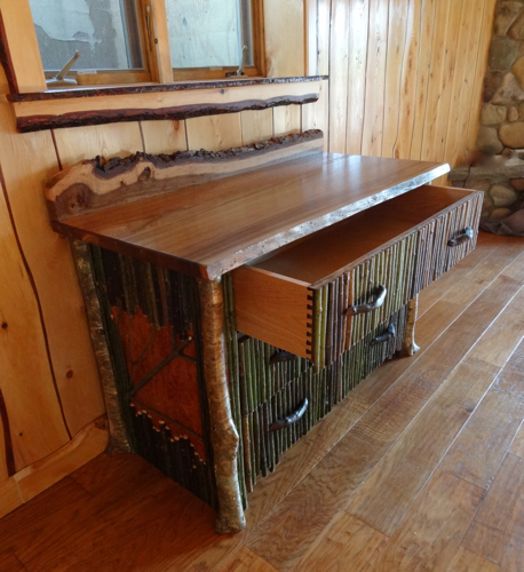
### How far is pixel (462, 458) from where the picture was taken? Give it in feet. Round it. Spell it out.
Nine feet

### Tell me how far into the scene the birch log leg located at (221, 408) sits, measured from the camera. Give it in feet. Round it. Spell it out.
Seven feet

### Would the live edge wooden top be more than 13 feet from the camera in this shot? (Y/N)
N

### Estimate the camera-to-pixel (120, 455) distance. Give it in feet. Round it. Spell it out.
Nine feet

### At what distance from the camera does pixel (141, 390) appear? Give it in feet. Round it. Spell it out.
Eight feet

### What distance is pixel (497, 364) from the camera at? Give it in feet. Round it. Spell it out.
Eleven feet

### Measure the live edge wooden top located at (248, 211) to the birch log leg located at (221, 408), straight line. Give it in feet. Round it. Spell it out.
Two feet

